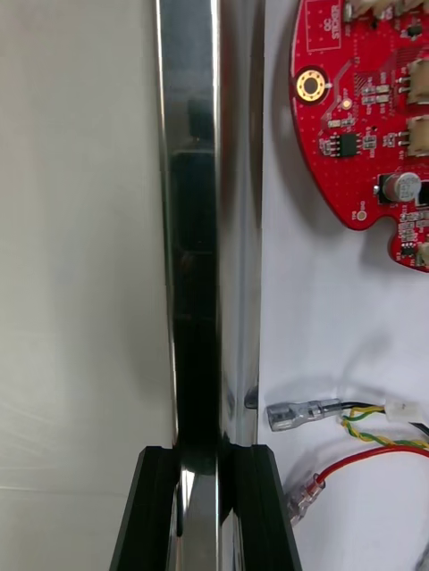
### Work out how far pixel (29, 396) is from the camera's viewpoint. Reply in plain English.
The camera is 0.200 m from pixel (29, 396).

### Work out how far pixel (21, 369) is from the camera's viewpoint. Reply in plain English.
The camera is 0.196 m from pixel (21, 369).

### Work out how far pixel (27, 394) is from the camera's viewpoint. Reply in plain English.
The camera is 0.200 m from pixel (27, 394).

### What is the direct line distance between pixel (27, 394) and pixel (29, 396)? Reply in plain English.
About 0.002 m, straight-line.

